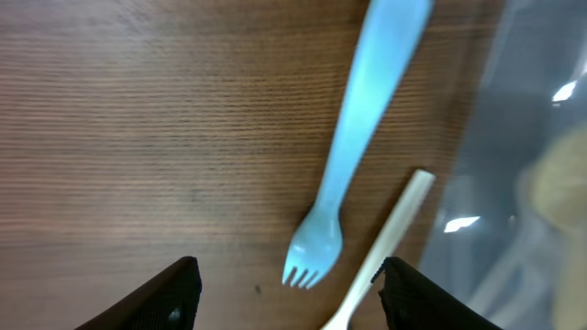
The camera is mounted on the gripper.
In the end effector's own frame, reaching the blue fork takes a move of 4.1cm to the right, 7.3cm up and 5.8cm forward.
